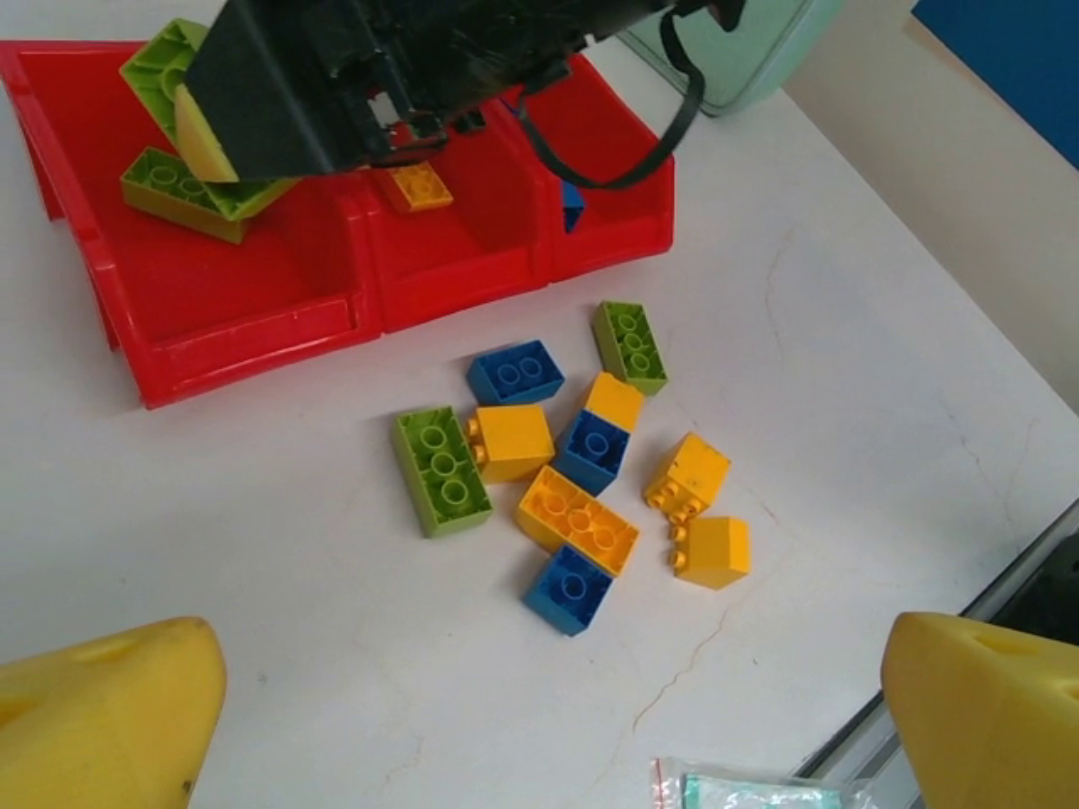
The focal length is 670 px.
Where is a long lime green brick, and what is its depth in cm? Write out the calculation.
Position in the image: (450, 501)
Endpoints: (420, 412), (461, 530)
Size in pixels = sqrt((461 - 420)**2 + (530 - 412)**2) = 125 px
Actual size ~ 6.6 cm
Distance = focal length * actual size / size in pixels = 670 * 6.6 / 125 = 35.4 cm
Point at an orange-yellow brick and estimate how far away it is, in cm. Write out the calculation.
Position in the image: (560, 513)
Endpoints: (526, 493), (626, 562)
Size in pixels = sqrt((626 - 526)**2 + (562 - 493)**2) = 121 px
Actual size ~ 6.5 cm
Distance = focal length * actual size / size in pixels = 670 * 6.5 / 121 = 36.0 cm
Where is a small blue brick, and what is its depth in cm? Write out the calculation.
Position in the image: (567, 594)
Endpoints: (549, 620), (592, 562)
Size in pixels = sqrt((592 - 549)**2 + (620 - 562)**2) = 72 px
Actual size ~ 3.6 cm
Distance = focal length * actual size / size in pixels = 670 * 3.6 / 72 = 33.5 cm
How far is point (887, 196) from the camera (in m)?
0.79
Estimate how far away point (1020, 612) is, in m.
0.47
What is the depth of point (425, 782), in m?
0.28
